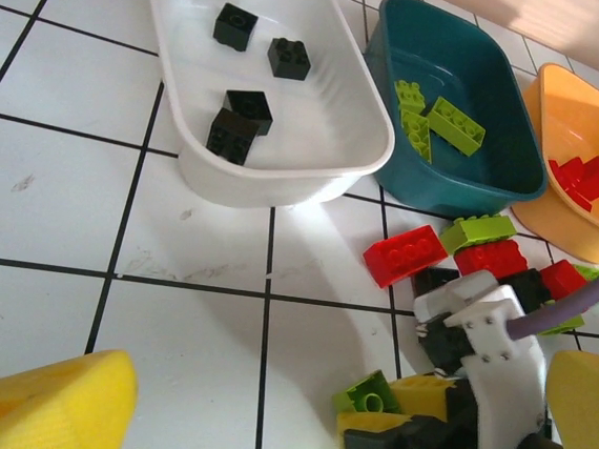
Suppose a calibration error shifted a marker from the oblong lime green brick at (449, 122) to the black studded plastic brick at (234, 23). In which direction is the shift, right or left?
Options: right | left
left
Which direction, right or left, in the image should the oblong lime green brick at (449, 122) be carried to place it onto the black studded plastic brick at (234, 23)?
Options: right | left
left
